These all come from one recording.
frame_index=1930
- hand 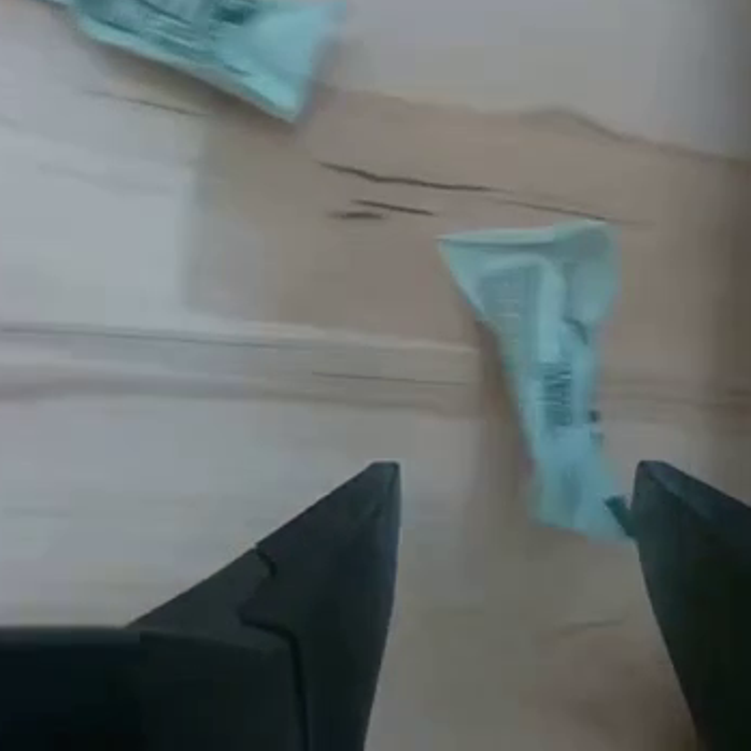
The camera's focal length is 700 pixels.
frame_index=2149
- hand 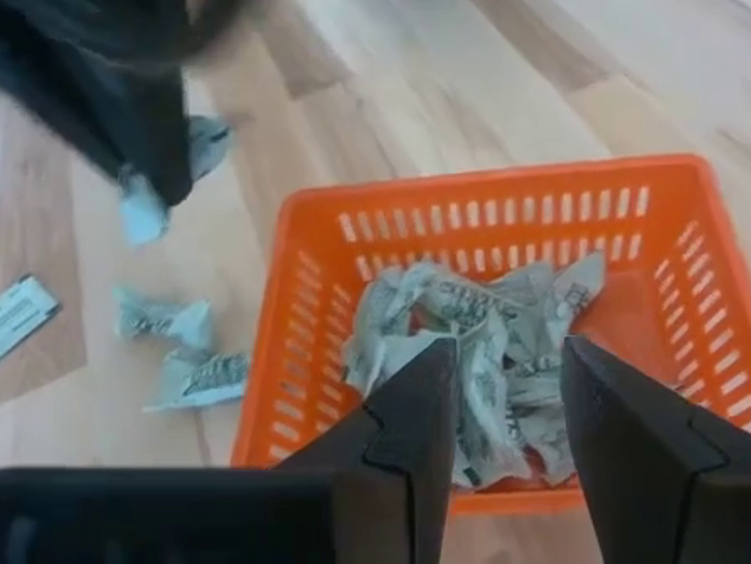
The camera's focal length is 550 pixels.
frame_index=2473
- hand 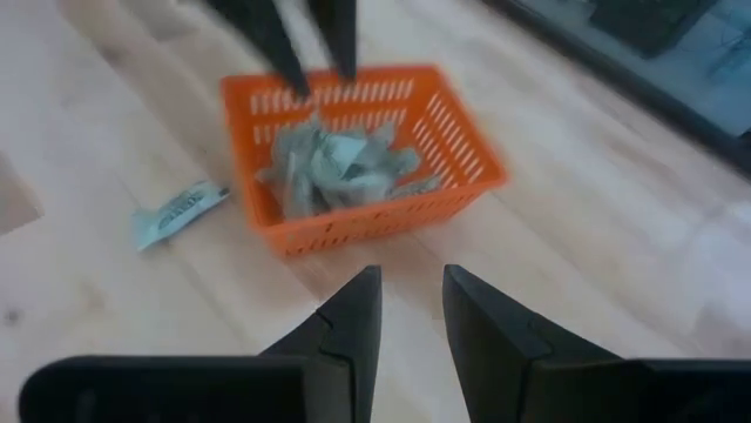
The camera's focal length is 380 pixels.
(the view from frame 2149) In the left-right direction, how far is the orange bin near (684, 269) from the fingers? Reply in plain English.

Looks like 71 mm to the right.

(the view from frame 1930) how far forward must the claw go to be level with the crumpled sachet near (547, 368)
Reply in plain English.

9 mm forward.

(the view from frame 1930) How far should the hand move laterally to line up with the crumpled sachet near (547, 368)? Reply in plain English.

About 5 mm to the right, I think.

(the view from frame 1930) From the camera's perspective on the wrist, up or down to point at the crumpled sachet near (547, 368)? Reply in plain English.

Needs to go up.

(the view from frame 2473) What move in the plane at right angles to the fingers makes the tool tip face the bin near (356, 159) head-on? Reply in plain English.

23 mm to the left and 4 mm up should do it.

